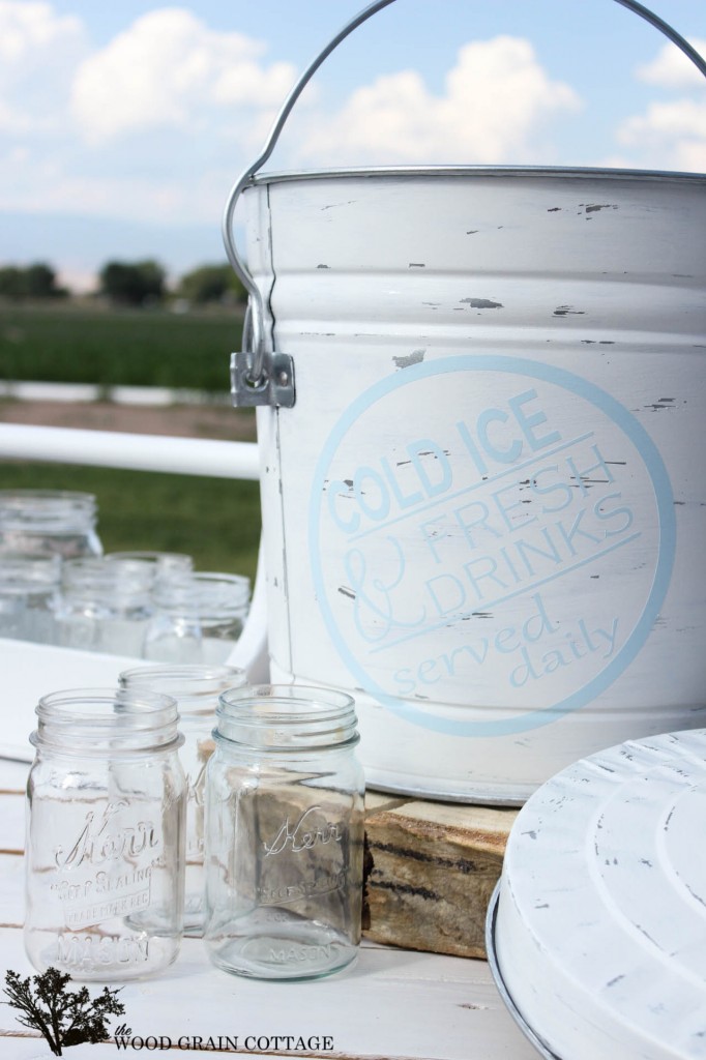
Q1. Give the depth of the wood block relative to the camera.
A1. 87.4 centimeters

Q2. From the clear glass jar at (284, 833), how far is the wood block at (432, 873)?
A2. 7.2 centimeters

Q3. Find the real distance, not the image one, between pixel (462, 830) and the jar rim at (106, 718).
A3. 17.7 centimeters

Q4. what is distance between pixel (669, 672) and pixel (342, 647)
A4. 16.2 centimeters

